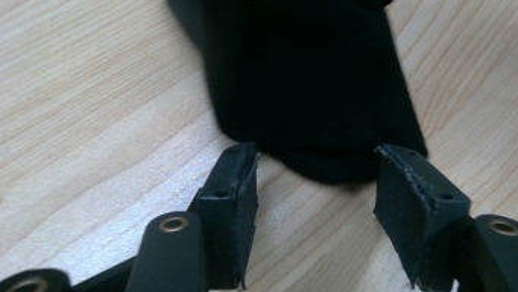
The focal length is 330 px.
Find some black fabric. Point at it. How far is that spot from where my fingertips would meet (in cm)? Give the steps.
Where the fingertips would meet: pixel (314, 172), depth ≈ 11.4 cm
Black fabric: pixel (306, 85), depth ≈ 12.0 cm
Forward = object depth - fingertip depth = 12.0 - 11.4 = 0.6 cm
Right of the fingertips ≈ -0.2 cm
Down from the fingertips ≈ -3.1 cm
Straight-line distance = √(forward² + right² + down²) = √(0.6² + (-0.2)² + (-3.1)²) = 3.2 cm
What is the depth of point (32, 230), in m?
0.102
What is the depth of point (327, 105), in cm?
11.4
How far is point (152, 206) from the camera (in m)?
0.108
